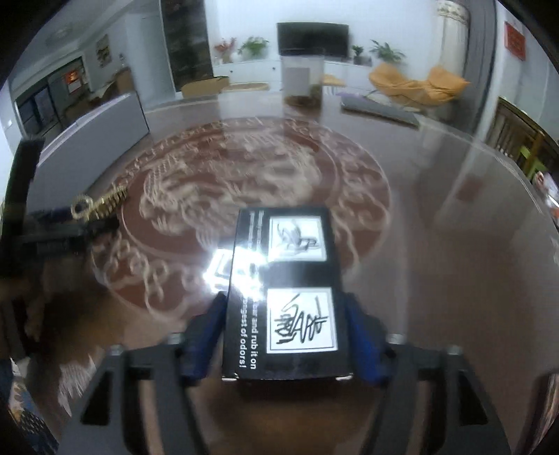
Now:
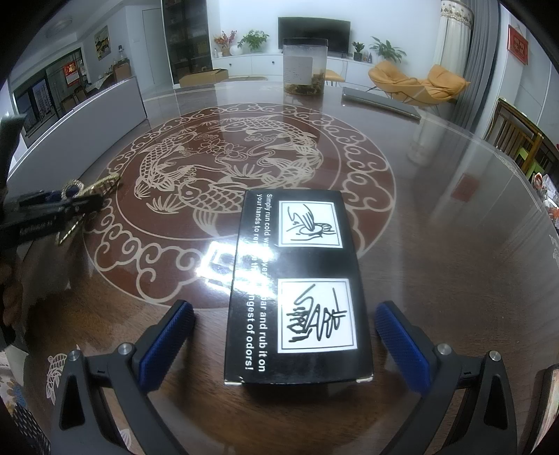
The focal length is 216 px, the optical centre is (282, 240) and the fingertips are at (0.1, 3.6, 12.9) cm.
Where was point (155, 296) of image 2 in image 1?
[163, 310]
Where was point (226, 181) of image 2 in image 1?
[227, 200]
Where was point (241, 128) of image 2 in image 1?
[241, 144]
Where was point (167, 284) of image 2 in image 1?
[173, 298]
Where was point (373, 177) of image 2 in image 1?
[369, 191]
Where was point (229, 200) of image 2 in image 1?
[230, 219]
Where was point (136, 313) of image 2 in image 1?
[146, 326]
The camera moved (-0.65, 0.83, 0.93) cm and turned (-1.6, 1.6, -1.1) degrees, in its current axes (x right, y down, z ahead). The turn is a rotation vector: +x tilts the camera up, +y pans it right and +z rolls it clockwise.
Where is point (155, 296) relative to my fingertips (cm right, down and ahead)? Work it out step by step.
Same point in image 1: (163, 310)
Lens distortion: too large to triangulate
Depth by eye ≈ 11.8 cm
Right of the camera ≈ -8.2 cm
Down from the camera ≈ 3.6 cm
From the fingertips = (right, down, depth) - fingertips = (-8.2, 3.6, 11.8) - (0.1, 3.6, 12.9) = (-8.3, 0.0, -1.1) cm
Is that point where the fingertips would close? no
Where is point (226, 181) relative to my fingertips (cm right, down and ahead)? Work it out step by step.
Same point in image 1: (227, 200)
Lens distortion: too large to triangulate
Depth by eye ≈ 18.1 cm
Right of the camera ≈ -4.9 cm
Down from the camera ≈ -5.2 cm
From the fingertips = (right, down, depth) - fingertips = (-4.9, -5.2, 18.1) - (0.1, 3.6, 12.9) = (-5.0, -8.8, 5.2) cm
Is that point where the fingertips would close? no
